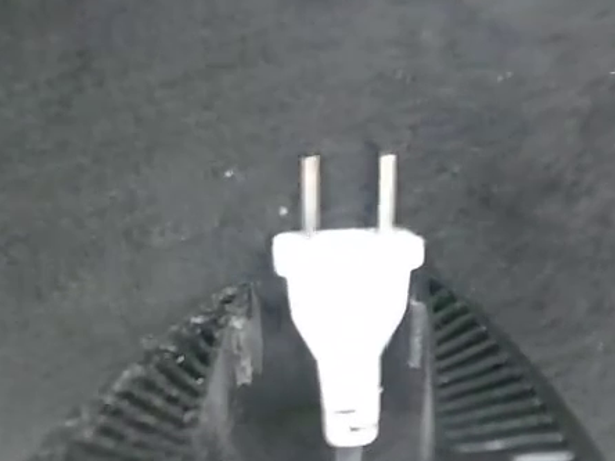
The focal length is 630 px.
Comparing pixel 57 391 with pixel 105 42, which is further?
pixel 57 391

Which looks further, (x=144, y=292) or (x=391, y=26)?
(x=144, y=292)

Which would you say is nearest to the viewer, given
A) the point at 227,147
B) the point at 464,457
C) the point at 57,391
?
the point at 464,457

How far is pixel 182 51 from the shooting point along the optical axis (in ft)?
0.323

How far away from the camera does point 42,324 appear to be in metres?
0.121

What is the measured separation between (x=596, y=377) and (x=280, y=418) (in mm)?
67

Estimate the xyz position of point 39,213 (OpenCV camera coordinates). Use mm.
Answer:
(-47, -3, 111)

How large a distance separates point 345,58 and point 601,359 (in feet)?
0.269

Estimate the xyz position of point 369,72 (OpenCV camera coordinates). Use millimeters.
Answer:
(10, -25, 101)

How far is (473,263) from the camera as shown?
0.118 metres

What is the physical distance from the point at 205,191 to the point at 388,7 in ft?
0.141

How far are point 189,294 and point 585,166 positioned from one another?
0.075 meters

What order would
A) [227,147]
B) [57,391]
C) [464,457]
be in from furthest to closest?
[57,391], [227,147], [464,457]

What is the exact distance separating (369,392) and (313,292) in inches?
0.81

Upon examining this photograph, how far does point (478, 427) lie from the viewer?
0.294 ft

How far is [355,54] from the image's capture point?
99mm

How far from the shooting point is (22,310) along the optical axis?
120 millimetres

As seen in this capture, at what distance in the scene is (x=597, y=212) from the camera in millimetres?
114

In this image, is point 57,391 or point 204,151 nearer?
point 204,151

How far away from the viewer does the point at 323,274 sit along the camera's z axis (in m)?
0.104

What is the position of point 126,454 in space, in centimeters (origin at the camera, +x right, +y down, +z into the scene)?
(-2.5, 3.1, 8.7)

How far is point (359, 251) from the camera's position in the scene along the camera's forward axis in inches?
4.08
